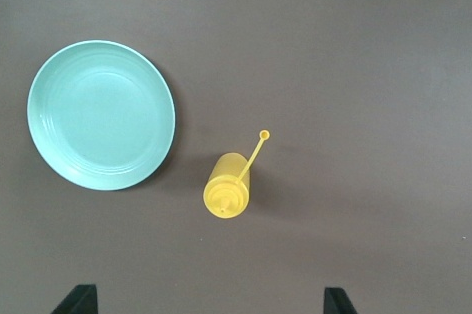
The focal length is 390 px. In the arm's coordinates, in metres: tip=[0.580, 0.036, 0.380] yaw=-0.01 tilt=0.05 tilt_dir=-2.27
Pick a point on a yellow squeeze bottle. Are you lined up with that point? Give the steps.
Yellow squeeze bottle: pixel (227, 192)
Spot straight below the gripper: (234, 173)
Gap right in the image ≈ -0.006 m
Gap up in the image ≈ -0.015 m
Image right, in the arm's axes = (cos(yaw), sin(yaw)) = (cos(-0.01), sin(-0.01)) = (1.000, -0.010)
Image up, in the arm's axes = (-sin(yaw), cos(yaw)) = (0.010, 1.000)
Move = gap right · image right + gap up · image up = -0.006 · (1.000, -0.010) + (-0.015) · (0.010, 1.000) = (-0.006, -0.015) m
Target = tip + move = (0.580, 0.036) + (-0.006, -0.015) = (0.574, 0.021) m
Length of the move = √((-0.006)² + (-0.015)²) = 0.016 m
Lined up (within 0.02 m)? 0.016 < 0.02, so yes
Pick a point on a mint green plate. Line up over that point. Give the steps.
Mint green plate: pixel (100, 102)
Spot straight below the gripper: (234, 173)
Gap right in the image ≈ -0.186 m
Gap up in the image ≈ 0.076 m
Image right, in the arm's axes = (cos(yaw), sin(yaw)) = (cos(-0.01), sin(-0.01)) = (1.000, -0.010)
Image up, in the arm's axes = (-sin(yaw), cos(yaw)) = (0.010, 1.000)
Move = gap right · image right + gap up · image up = -0.186 · (1.000, -0.010) + 0.076 · (0.010, 1.000) = (-0.185, 0.078) m
Target = tip + move = (0.580, 0.036) + (-0.185, 0.078) = (0.395, 0.114) m
Length of the move = √((-0.185)² + 0.078²) = 0.201 m
Lined up to begin with (within 0.02 m)? 0.201 ≥ 0.02, so no
